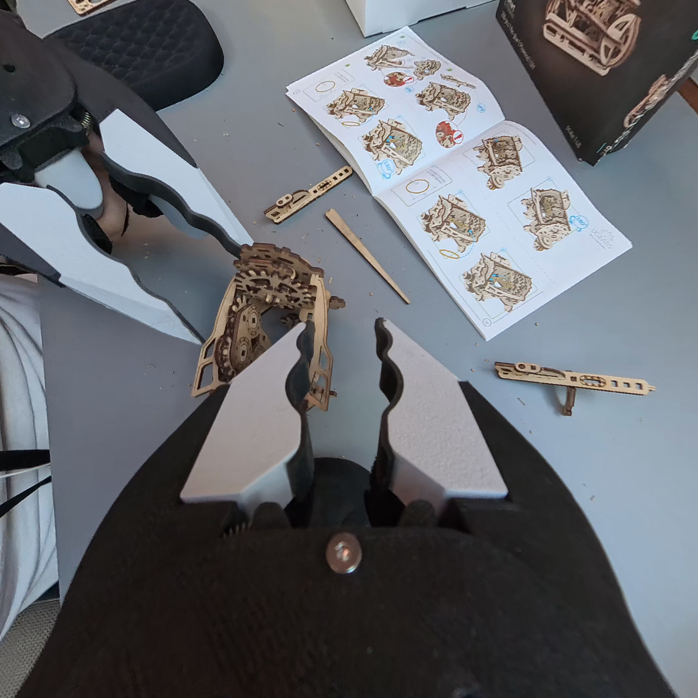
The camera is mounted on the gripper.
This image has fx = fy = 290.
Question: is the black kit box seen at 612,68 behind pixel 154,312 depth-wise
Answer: Yes.

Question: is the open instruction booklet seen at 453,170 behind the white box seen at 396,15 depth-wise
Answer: No.

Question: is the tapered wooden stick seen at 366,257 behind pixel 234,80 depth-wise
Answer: No.

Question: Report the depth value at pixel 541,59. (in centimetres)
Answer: 25.6 cm.

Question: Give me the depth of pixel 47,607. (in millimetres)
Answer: 283 mm.

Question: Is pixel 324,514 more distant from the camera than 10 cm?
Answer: Yes.

